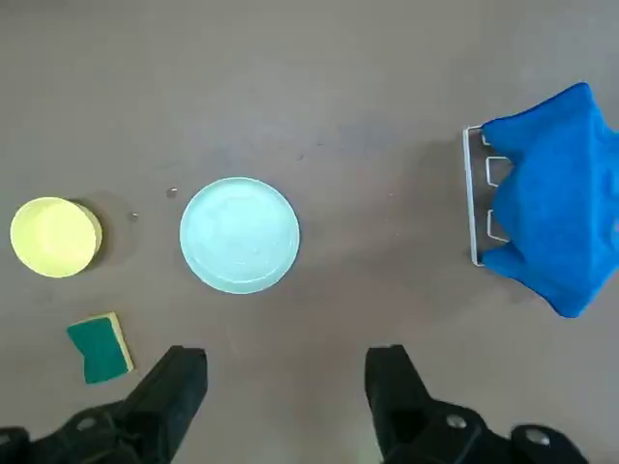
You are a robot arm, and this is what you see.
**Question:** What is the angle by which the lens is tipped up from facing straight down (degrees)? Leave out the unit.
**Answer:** 10

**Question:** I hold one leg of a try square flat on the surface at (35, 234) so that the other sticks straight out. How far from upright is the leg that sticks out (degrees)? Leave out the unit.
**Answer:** 60

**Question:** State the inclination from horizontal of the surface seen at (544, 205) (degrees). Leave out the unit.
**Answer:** 38

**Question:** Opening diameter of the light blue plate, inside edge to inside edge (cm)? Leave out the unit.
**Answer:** 17.1

